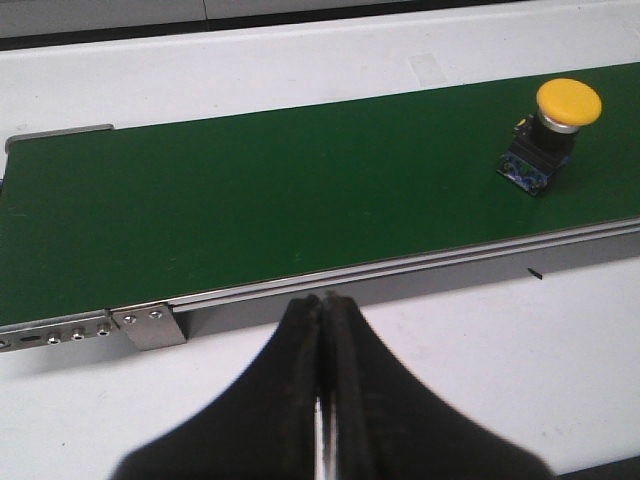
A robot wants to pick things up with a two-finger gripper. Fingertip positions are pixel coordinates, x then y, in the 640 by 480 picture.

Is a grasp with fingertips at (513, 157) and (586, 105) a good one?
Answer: Yes

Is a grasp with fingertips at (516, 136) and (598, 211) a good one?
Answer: No

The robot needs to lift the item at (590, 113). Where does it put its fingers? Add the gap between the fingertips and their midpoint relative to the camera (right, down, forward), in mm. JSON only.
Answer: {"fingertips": [[527, 90], [579, 177]], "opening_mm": 77, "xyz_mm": [150, -56, 320]}

